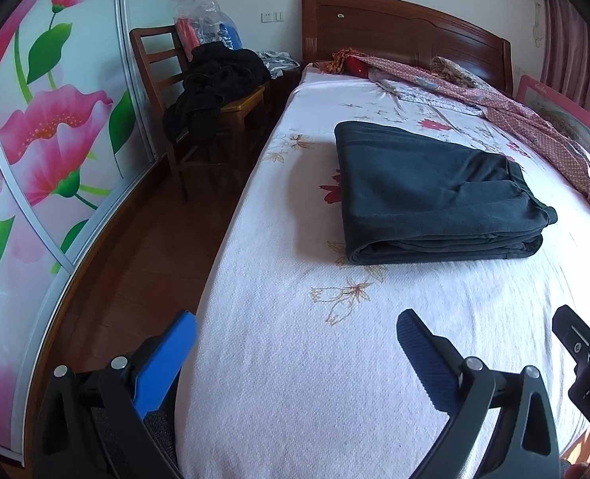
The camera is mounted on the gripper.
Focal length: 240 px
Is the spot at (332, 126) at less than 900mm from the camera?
Yes.
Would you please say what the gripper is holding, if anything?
The gripper isn't holding anything.
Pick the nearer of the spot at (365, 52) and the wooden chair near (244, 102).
The wooden chair near (244, 102).
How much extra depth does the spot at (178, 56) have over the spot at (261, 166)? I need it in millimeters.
About 450mm.
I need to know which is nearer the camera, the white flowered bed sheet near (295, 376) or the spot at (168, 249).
The white flowered bed sheet near (295, 376).
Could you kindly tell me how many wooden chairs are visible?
One
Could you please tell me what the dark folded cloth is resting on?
A bed with a white flowered sheet
